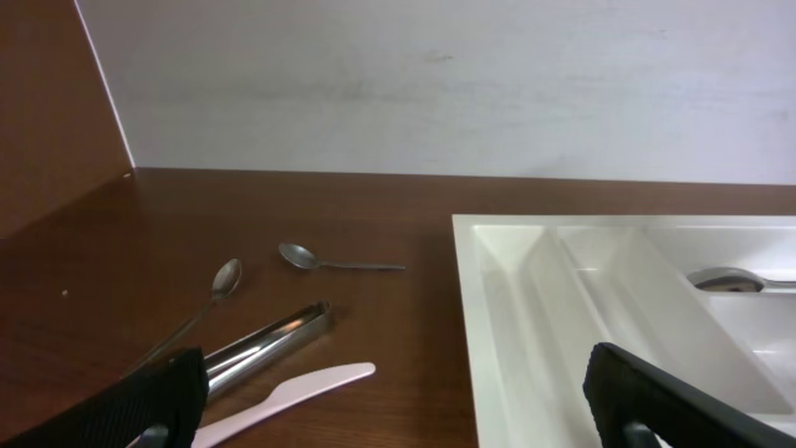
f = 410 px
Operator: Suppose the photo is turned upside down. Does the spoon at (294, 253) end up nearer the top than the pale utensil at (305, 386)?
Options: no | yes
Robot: no
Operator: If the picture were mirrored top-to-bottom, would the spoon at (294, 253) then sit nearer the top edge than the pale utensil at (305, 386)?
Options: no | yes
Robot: no
